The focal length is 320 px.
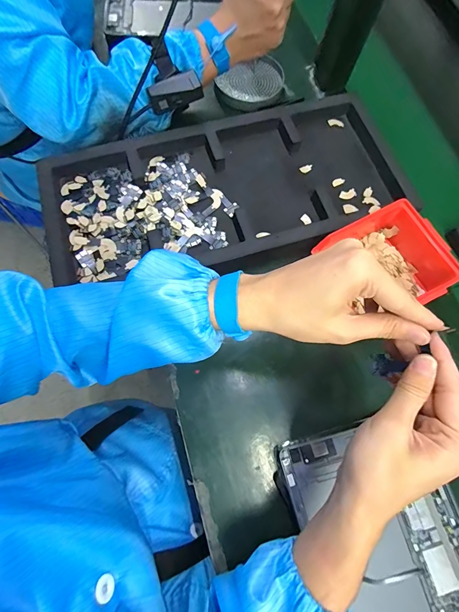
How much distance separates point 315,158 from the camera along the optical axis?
18.33 inches

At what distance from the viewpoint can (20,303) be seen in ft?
0.910

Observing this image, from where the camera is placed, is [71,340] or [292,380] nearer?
[71,340]

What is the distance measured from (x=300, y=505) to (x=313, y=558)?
3.35 inches

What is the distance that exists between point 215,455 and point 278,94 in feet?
1.796

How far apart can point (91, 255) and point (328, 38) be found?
1.506 ft

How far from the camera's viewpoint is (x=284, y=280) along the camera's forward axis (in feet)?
0.784

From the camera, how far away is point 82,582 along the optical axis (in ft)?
0.860

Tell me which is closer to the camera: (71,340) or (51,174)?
(71,340)

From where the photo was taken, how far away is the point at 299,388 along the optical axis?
0.378 metres

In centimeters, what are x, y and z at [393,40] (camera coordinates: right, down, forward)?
(31.2, -50.5, 60.4)

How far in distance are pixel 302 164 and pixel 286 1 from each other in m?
0.192

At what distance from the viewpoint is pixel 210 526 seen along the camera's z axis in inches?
13.01

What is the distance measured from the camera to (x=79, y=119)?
0.405m

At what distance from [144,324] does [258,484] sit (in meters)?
0.227

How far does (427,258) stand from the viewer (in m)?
0.408

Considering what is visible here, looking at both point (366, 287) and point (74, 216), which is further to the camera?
point (74, 216)

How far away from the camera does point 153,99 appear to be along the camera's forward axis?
413mm

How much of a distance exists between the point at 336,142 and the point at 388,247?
183 millimetres

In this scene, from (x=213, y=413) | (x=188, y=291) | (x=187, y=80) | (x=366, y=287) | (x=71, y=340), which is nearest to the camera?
(x=366, y=287)

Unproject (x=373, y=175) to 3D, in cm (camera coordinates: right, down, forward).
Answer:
(21.3, -19.3, 46.8)

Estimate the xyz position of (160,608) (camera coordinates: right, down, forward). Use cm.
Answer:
(-6.7, 29.5, 30.9)

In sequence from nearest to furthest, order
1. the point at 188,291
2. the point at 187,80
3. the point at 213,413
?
1. the point at 188,291
2. the point at 213,413
3. the point at 187,80
